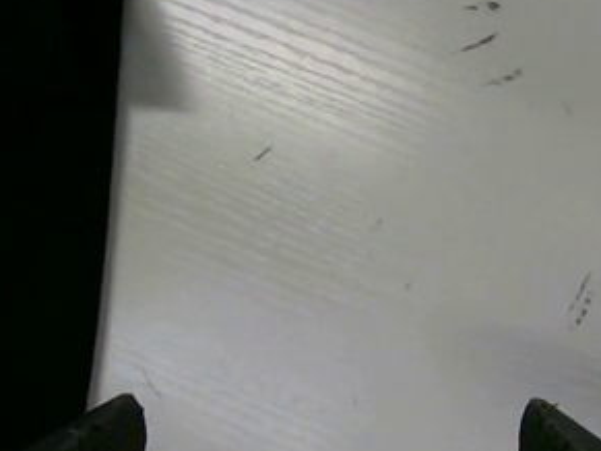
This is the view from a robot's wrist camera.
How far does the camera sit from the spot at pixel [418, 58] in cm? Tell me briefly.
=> Roughly 26.6 centimetres.
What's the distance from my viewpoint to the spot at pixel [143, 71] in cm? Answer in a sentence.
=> It's about 29.6 centimetres away.
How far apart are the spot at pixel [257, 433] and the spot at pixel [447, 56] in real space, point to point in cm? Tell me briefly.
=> Around 14.9 centimetres.
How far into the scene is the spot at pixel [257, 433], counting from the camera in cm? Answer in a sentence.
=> It's about 29.8 centimetres away.
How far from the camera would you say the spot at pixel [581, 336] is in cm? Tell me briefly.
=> Depth: 25.8 centimetres.
